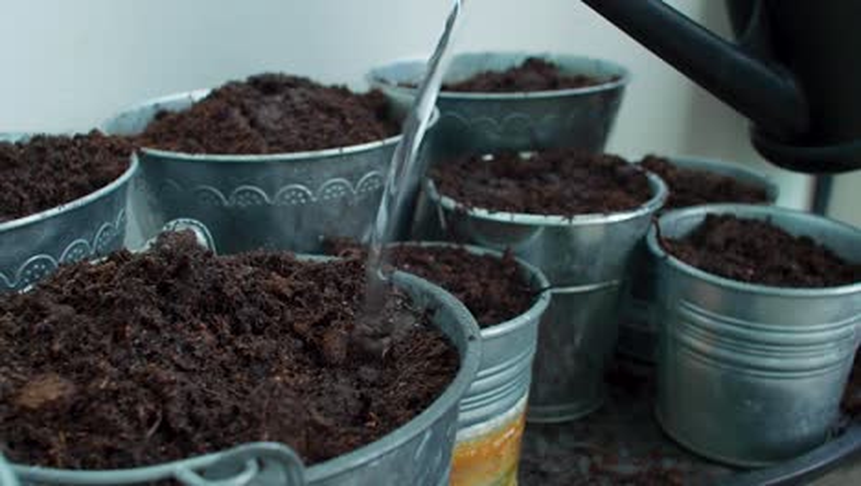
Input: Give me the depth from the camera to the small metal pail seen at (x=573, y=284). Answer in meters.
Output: 0.761 m.
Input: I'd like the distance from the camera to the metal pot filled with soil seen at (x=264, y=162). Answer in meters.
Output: 0.654 m.
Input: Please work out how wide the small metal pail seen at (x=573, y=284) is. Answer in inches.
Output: 4.5 in.
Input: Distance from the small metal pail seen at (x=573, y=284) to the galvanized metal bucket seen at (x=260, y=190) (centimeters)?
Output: 20.0 cm.
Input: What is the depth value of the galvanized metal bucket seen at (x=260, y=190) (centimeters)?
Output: 66.3 cm.
